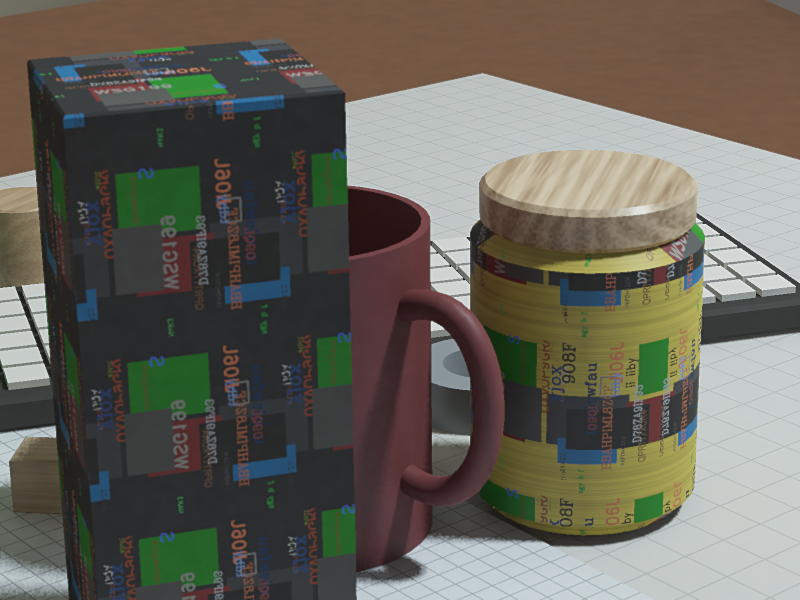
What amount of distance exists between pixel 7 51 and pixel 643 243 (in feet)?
16.030

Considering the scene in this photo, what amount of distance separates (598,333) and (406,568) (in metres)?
0.101

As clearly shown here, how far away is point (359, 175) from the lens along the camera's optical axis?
1.108 m

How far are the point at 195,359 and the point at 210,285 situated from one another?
0.021 meters

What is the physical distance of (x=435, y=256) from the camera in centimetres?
92.4

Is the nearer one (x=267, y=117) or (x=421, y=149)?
(x=267, y=117)

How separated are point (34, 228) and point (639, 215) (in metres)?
0.356

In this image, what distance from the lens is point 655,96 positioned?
4851 mm

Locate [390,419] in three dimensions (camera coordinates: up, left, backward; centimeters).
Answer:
(-3.9, 0.3, -66.5)

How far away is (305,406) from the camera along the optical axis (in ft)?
1.867

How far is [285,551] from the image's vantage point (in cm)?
58.2

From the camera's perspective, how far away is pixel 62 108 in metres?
0.527

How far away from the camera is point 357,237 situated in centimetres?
71.4

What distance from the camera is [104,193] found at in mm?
531

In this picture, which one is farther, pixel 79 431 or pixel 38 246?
pixel 38 246

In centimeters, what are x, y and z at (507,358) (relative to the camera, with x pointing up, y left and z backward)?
(-2.0, -3.6, -68.2)

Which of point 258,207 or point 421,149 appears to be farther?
point 421,149

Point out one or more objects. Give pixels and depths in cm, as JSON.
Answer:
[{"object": "jar", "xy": [591, 336], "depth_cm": 66.7}]
